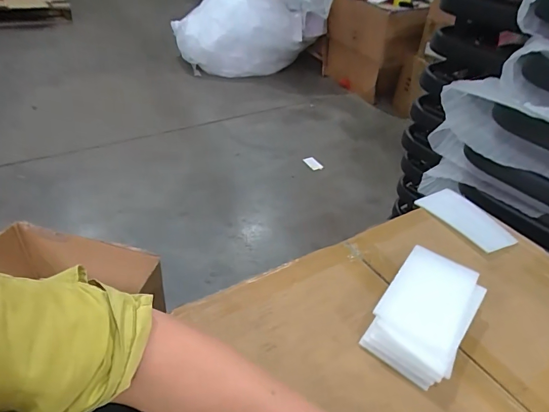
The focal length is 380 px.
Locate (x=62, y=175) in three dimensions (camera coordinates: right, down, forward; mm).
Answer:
(-830, -120, 1501)

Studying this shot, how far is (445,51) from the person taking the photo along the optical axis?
901 millimetres

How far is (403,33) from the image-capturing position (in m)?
2.224

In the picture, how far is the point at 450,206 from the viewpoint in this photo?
64.8 cm

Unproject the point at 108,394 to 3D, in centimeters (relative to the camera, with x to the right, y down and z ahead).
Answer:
(-10.8, 12.3, 25.1)

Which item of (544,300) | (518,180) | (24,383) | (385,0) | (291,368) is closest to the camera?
(24,383)

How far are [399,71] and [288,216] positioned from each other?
148.2cm

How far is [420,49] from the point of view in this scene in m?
2.267

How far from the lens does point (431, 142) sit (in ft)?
2.735

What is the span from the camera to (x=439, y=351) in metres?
0.373

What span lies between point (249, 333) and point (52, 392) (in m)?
0.237

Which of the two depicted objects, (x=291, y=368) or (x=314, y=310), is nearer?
(x=291, y=368)

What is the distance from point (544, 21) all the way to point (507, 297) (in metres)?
0.477

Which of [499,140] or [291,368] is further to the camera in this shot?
[499,140]

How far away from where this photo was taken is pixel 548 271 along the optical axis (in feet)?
1.805

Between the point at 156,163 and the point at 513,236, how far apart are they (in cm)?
136.6

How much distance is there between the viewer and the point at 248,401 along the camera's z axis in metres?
0.268

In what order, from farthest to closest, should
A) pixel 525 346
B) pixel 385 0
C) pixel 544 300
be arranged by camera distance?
pixel 385 0 > pixel 544 300 > pixel 525 346

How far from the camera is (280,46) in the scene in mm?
2689

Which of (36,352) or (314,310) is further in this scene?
(314,310)

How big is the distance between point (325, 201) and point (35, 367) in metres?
1.415

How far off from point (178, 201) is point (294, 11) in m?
1.614

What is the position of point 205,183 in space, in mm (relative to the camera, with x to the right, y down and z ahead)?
(-291, -94, 1607)
